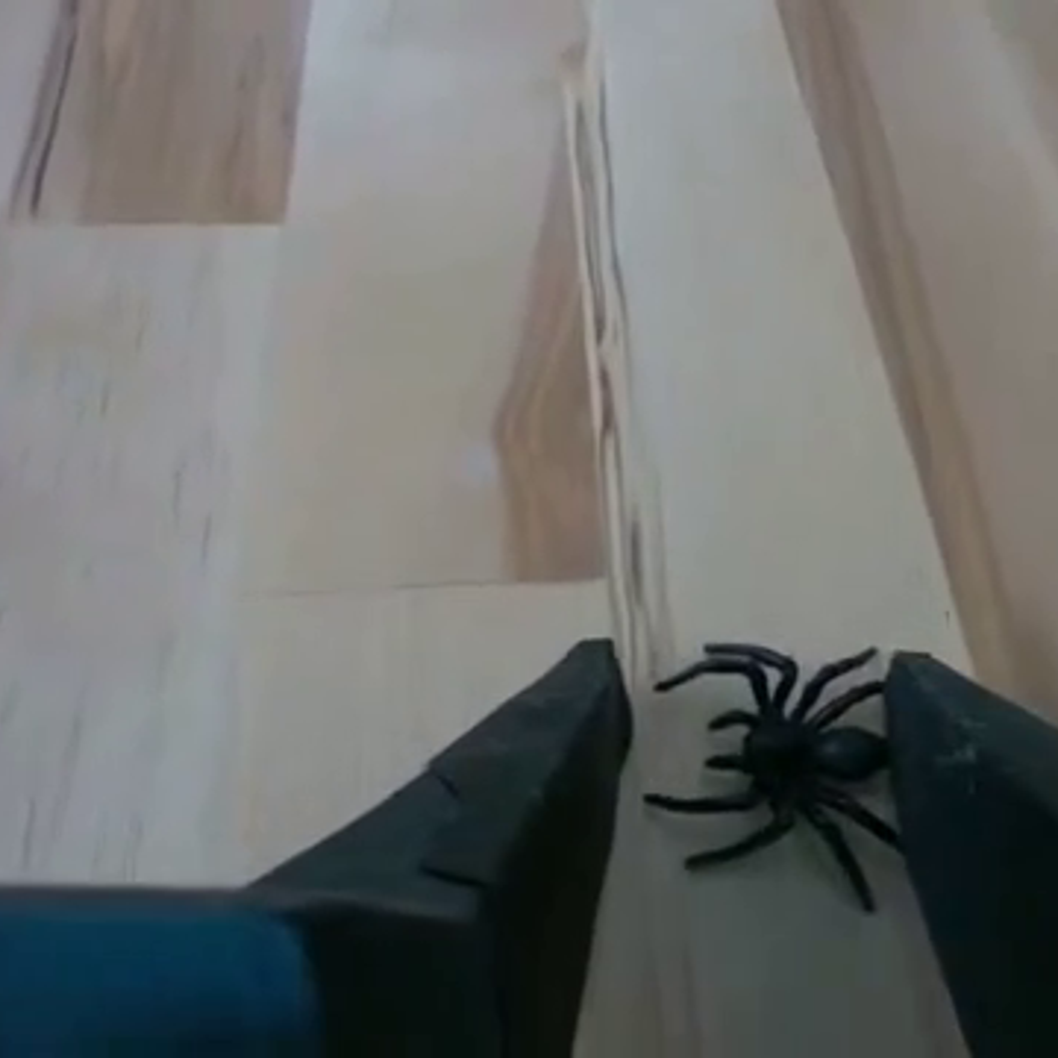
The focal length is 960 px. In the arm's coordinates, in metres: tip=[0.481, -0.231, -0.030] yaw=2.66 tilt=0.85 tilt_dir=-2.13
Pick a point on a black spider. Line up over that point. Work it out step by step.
Black spider: at (777, 762)
Spot straight below the gripper: (753, 718)
Gap right in the image ≈ 0.003 m
Gap up in the image ≈ -0.005 m
Image right, in the arm's axes = (cos(yaw), sin(yaw)) = (cos(2.66), sin(2.66)) = (-0.886, 0.463)
Image up, in the arm's axes = (-sin(yaw), cos(yaw)) = (-0.463, -0.886)
Move = gap right · image right + gap up · image up = 0.003 · (-0.886, 0.463) + (-0.005) · (-0.463, -0.886) = (0.000, 0.006) m
New position = tip + move = (0.481, -0.231) + (0.000, 0.006) = (0.481, -0.225) m
Distance to move = √(0.000² + 0.006²) = 0.006 m
Lined up already (within 0.02 m)? 0.006 < 0.02, so yes
